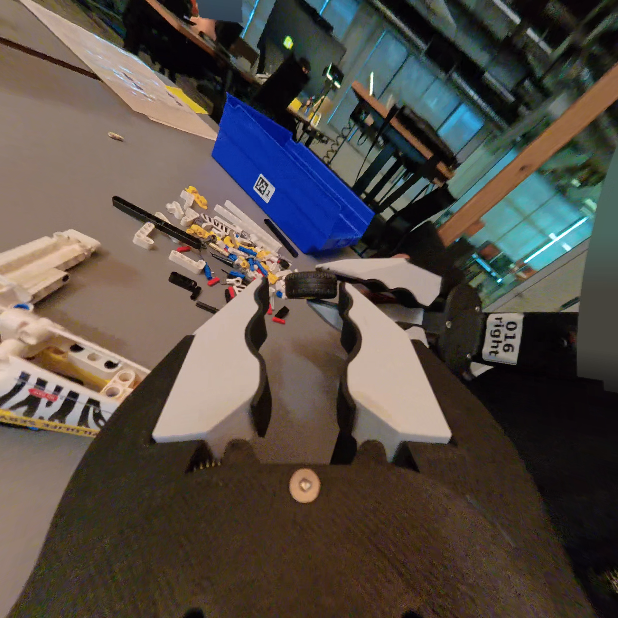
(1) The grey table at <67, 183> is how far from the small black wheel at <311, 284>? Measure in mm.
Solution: About 258 mm.
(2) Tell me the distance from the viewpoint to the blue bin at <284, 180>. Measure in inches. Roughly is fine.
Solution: 17 in, roughly.
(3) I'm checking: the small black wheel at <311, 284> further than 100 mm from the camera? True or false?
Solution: true
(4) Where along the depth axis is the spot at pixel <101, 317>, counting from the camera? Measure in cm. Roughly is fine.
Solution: Approximately 18 cm.
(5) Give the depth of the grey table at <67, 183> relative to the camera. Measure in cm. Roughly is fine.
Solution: Looks like 23 cm.
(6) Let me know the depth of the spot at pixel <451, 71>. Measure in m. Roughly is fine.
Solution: Depth: 4.47 m.
